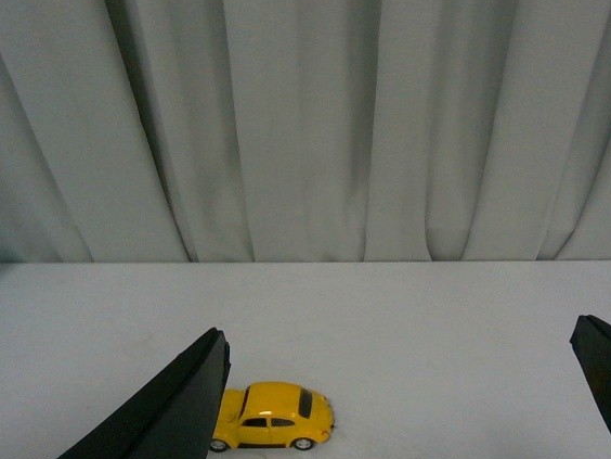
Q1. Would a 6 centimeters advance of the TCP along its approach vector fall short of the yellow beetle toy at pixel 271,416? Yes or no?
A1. Yes

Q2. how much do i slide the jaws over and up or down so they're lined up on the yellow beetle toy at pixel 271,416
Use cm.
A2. Left 6.8 centimeters, down 22.1 centimeters

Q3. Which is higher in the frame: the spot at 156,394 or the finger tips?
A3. The finger tips

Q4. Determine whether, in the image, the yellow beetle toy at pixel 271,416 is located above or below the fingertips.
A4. Below

